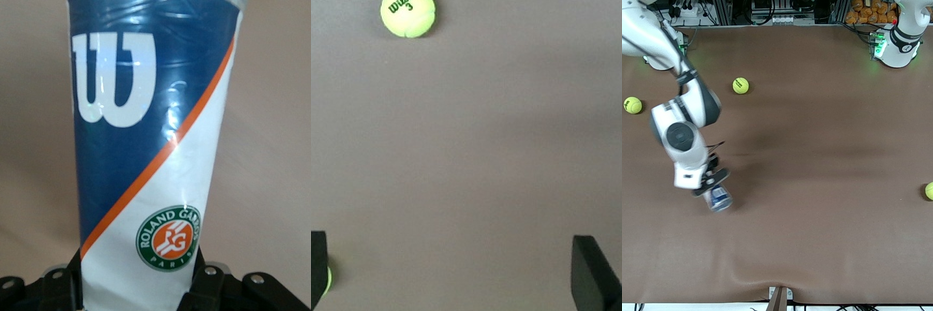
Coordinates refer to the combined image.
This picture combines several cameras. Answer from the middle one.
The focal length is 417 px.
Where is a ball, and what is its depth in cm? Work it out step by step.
Position in the image: (410, 12)
Endpoints: (380, 10), (436, 10)
Size in the image = 436 − 380 = 56 px
Physical size ≈ 7.0 cm
Distance from the camera = focal length × physical size ÷ size in the image = 417 × 7.0 ÷ 56 = 52.1 cm
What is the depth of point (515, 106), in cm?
59.6
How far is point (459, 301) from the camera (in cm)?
65.7
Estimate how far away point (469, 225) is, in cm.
63.1
